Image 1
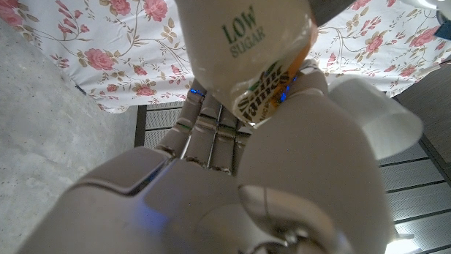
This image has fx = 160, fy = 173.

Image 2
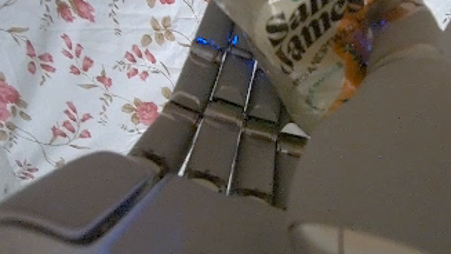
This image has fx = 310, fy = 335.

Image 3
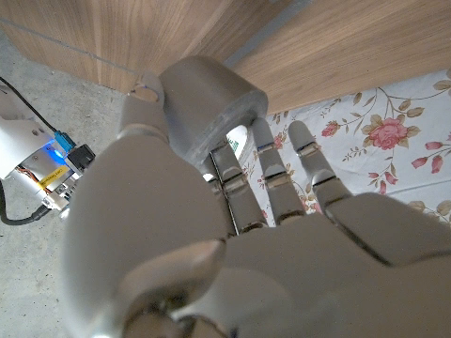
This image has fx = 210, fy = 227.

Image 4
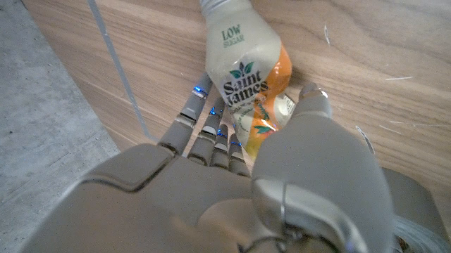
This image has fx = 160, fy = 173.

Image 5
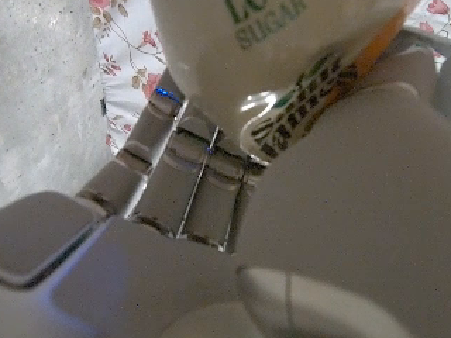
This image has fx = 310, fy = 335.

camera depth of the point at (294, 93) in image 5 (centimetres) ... 9
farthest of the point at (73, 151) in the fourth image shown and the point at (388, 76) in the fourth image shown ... point at (73, 151) in the fourth image shown
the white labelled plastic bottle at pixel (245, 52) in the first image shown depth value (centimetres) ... 7
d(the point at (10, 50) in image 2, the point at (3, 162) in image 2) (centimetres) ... 46
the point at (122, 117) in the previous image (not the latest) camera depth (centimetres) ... 40
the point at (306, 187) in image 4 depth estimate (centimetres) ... 5
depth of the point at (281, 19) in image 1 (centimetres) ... 7
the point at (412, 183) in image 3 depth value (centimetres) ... 38
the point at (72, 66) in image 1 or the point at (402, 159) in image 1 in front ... point at (72, 66) in image 1
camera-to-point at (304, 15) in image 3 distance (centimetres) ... 31
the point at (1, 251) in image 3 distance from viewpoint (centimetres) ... 59
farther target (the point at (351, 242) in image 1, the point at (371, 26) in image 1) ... point at (371, 26) in image 1
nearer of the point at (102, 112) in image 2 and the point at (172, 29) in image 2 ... point at (172, 29) in image 2
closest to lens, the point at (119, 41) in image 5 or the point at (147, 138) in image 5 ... point at (147, 138) in image 5
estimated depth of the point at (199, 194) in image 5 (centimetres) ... 12
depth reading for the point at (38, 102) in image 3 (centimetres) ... 63
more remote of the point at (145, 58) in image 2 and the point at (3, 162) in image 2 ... point at (3, 162) in image 2
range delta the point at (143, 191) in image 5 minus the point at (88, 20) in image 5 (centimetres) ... -69
